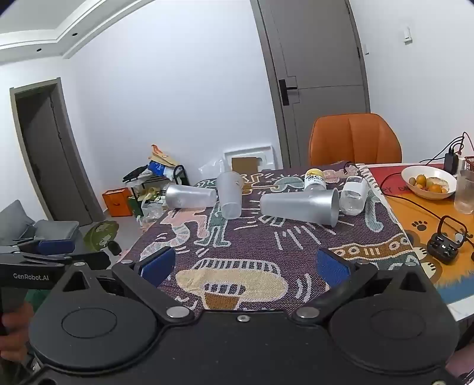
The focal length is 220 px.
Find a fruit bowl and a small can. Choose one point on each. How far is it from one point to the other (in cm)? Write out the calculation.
Fruit bowl: pixel (412, 171), depth ≈ 55.6 cm
Small can: pixel (313, 177), depth ≈ 57.3 cm
Offset across the image ≈ 35.5 cm
Depth offset = 57.3 − 55.6 = 1.7 cm
Distance = √(offset across the image² + depth offset²) = √(35.5² + 1.7²) = 35.5 cm
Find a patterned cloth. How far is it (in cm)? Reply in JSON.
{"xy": [254, 261], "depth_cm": 42.6}
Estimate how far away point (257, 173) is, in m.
0.840
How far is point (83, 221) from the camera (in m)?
2.585
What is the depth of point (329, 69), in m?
1.568
